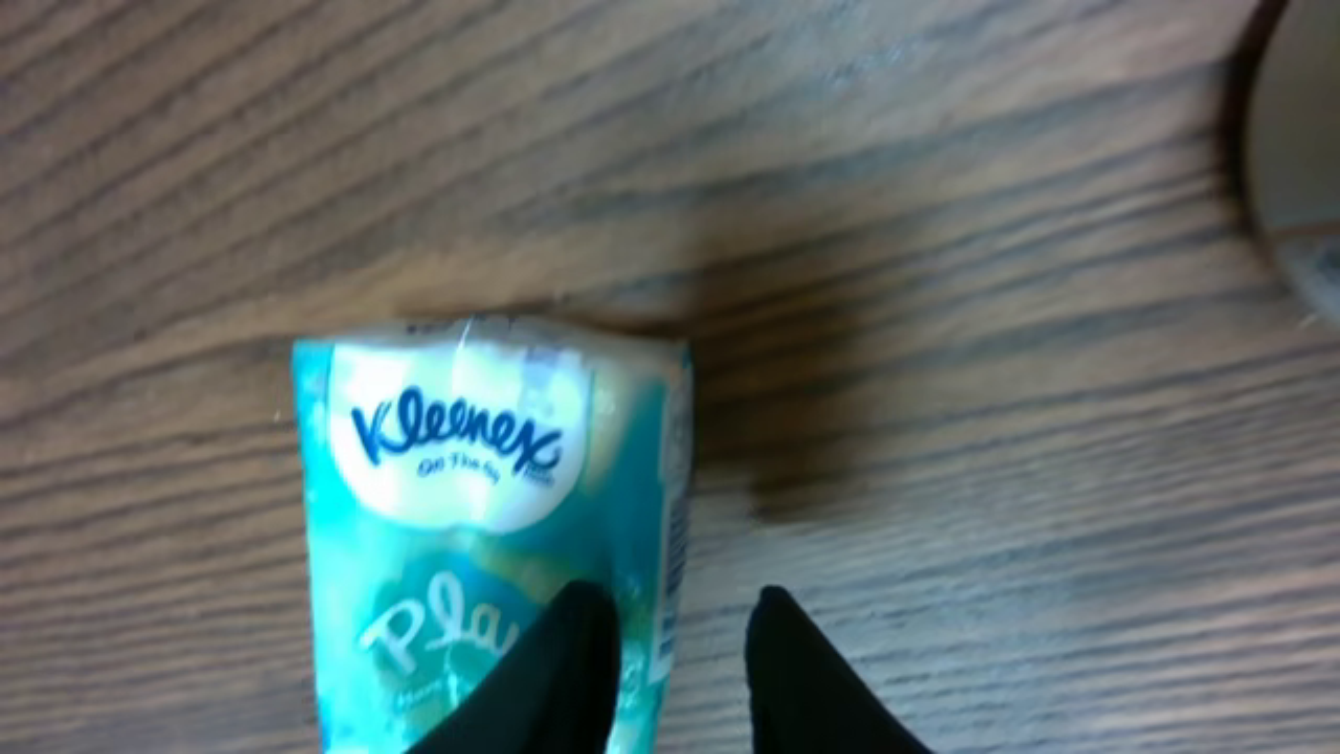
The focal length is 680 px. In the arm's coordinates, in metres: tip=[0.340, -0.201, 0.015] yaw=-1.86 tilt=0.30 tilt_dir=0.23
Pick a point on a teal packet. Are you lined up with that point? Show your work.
Teal packet: at (495, 428)
Spot straight below the gripper: (664, 619)
Gap right in the image ≈ -0.022 m
Gap up in the image ≈ 0.028 m
Image right, in the arm's axes = (cos(yaw), sin(yaw)) = (cos(-1.86), sin(-1.86)) = (-0.285, -0.958)
Image up, in the arm's axes = (-sin(yaw), cos(yaw)) = (0.958, -0.285)
Move = gap right × image right + gap up × image up = -0.022 × (-0.285, -0.958) + 0.028 × (0.958, -0.285) = (0.033, 0.013) m
Goal = tip + move = (0.340, -0.201) + (0.033, 0.013) = (0.373, -0.188) m
Length of the move = √(0.033² + 0.013²) = 0.035 m
Lined up (within 0.02 m)? 0.035 ≥ 0.02, so no
